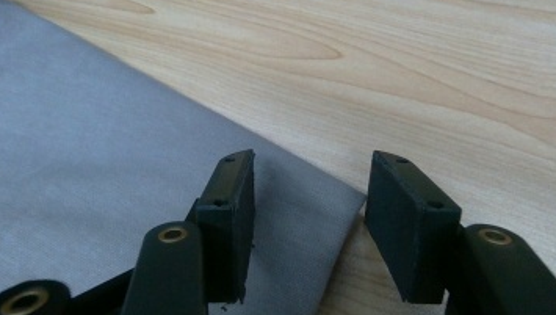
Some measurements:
The surface at (476, 309) has a depth from the camera of 60 mm.
From the viewpoint of this photo, the surface at (433, 176) is 116 mm away.
Between the surface at (469, 36) and the surface at (243, 0), the one closer to the camera is the surface at (469, 36).
In camera coordinates, the surface at (209, 112) has a depth of 139 mm.
Of the surface at (83, 231) and the surface at (204, 223), nearest the camera position is the surface at (204, 223).
